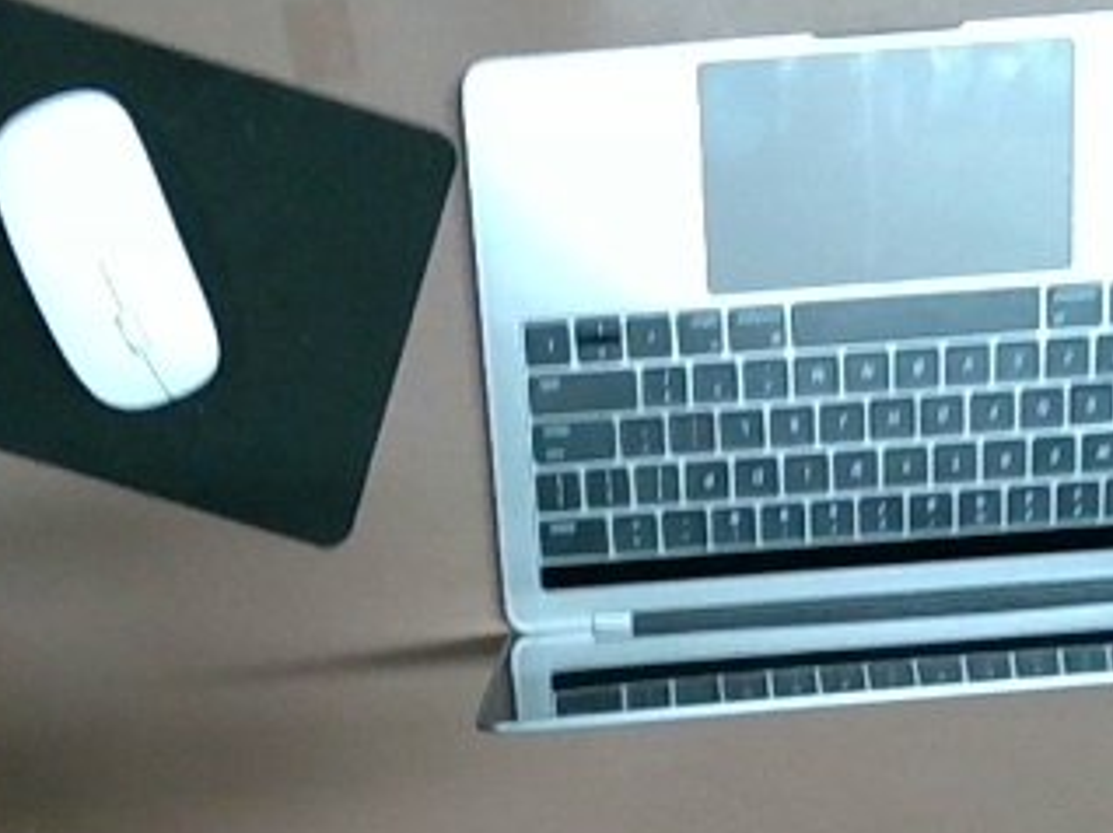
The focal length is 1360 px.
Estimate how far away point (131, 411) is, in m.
0.515
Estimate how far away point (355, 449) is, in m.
0.518
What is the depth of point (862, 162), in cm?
48.9
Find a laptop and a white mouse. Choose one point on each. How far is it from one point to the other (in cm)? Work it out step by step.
Laptop: at (887, 341), depth ≈ 50.4 cm
White mouse: at (85, 218), depth ≈ 47.8 cm
Offset in the image plane ≈ 29.3 cm
Depth offset = 50.4 - 47.8 = 2.6 cm
Total distance = √(offset in the image plane² + depth offset²) = √(29.3² + 2.6²) = 29.4 cm
